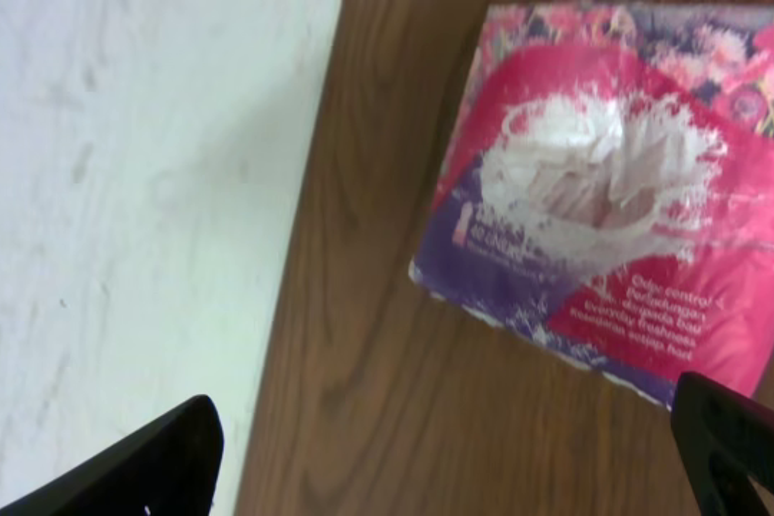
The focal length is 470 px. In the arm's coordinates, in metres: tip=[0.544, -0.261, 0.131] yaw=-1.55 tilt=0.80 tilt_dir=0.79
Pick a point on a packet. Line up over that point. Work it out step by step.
Packet: at (661, 121)
Spot straight below the gripper: (613, 366)
Offset right in the image ≈ 0.035 m
Offset up in the image ≈ 0.080 m
Image right, in the arm's axes = (cos(yaw), sin(yaw)) = (cos(-1.55), sin(-1.55)) = (0.021, -1.000)
Image up, in the arm's axes = (-sin(yaw), cos(yaw)) = (1.000, 0.021)
Move = offset right × image right + offset up × image up = 0.035 × (0.021, -1.000) + 0.080 × (1.000, 0.021) = (0.081, -0.033) m
Goal = tip + move = (0.544, -0.261) + (0.081, -0.033) = (0.625, -0.294) m
Length of the move = √(0.081² + (-0.033)²) = 0.087 m
Lined up before moving (within 0.02 m)? 0.087 ≥ 0.02, so no
